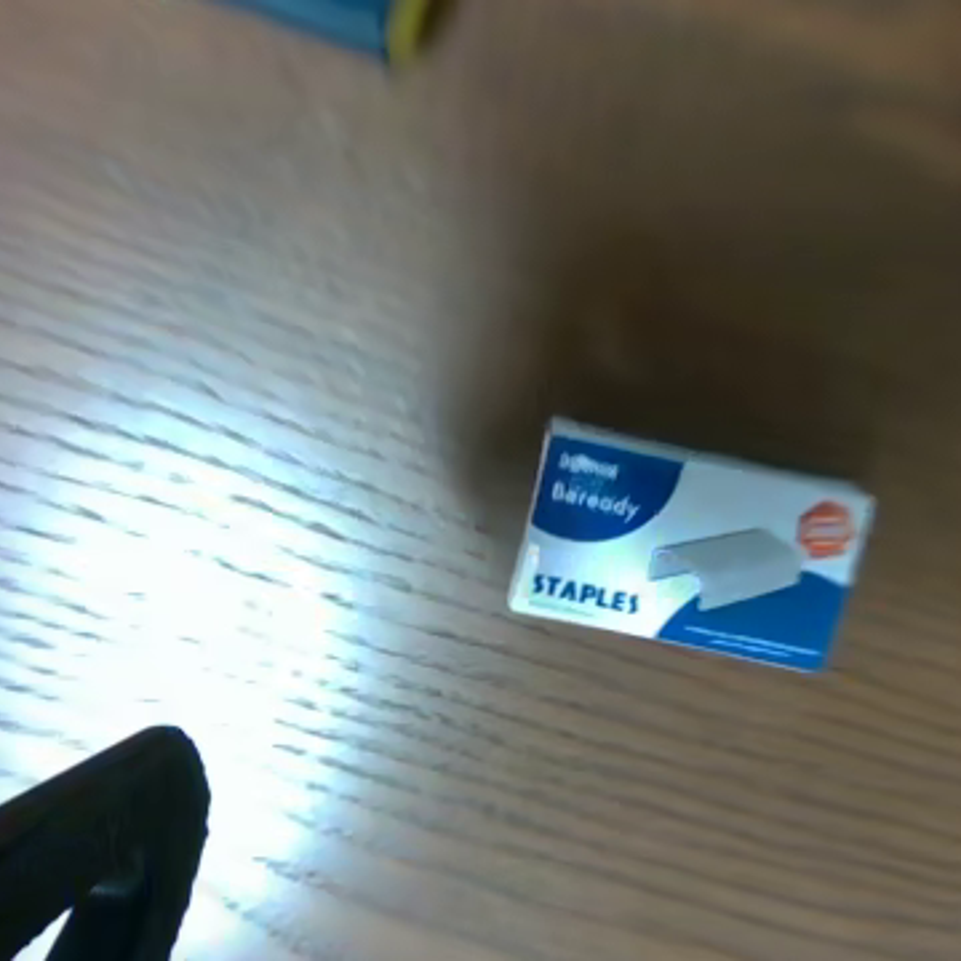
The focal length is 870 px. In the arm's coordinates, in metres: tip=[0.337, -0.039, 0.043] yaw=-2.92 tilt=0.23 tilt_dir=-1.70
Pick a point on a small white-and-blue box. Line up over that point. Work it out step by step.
Small white-and-blue box: at (695, 548)
Where the gripper would land: (585, 639)
Gap right in the image ~ 0.017 m
Gap up in the image ~ 0.015 m
Image right, in the arm's axes = (cos(yaw), sin(yaw)) = (cos(-2.92), sin(-2.92)) = (-0.976, -0.220)
Image up, in the arm's axes = (-sin(yaw), cos(yaw)) = (0.220, -0.976)
Move = gap right * image right + gap up * image up = 0.017 * (-0.976, -0.220) + 0.015 * (0.220, -0.976) = (-0.013, -0.018) m
Target = tip + move = (0.337, -0.039) + (-0.013, -0.018) = (0.324, -0.057) m
Length of the move = sqrt((-0.013)**2 + (-0.018)**2) = 0.022 m
Lined up before moving (within 0.02 m)? 0.022 >= 0.02, so no
